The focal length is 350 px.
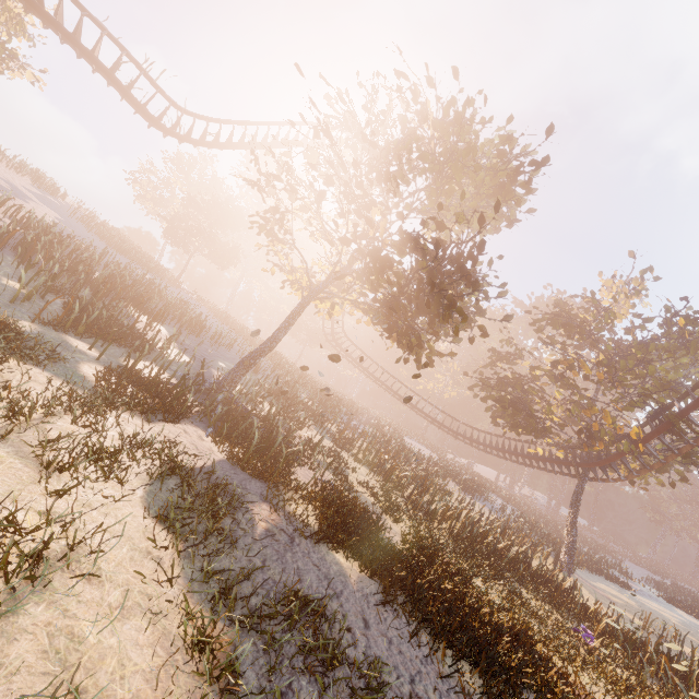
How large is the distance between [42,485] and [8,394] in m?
2.26

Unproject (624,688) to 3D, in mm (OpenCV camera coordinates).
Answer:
(7454, 9203, 9484)

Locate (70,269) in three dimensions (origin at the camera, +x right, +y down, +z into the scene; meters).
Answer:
(-11.85, -3.41, 14.84)

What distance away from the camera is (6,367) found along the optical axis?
6.79m

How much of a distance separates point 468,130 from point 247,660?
50.6 ft

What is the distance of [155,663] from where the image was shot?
337cm

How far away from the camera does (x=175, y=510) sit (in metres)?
5.77

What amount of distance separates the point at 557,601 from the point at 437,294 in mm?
15414

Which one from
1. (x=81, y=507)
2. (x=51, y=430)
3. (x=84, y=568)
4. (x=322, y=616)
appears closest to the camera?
(x=84, y=568)

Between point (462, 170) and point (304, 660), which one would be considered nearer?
point (304, 660)

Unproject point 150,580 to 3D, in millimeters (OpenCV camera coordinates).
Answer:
(-2408, 2791, 4223)

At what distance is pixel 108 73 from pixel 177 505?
21871 millimetres

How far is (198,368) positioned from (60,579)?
12.2 meters

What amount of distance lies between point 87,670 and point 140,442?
4.34 m

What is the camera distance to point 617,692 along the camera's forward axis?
9.34 meters

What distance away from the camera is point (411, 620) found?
6.74 meters

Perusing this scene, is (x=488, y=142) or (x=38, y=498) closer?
(x=38, y=498)

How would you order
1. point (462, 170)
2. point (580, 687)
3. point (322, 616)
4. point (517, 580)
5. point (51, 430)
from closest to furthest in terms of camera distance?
point (322, 616)
point (51, 430)
point (580, 687)
point (462, 170)
point (517, 580)

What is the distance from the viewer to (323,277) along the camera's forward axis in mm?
75125

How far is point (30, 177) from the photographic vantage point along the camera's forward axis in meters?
33.0

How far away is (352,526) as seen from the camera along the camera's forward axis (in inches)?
346

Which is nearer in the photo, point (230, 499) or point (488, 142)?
point (230, 499)

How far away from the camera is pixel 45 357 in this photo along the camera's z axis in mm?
8008
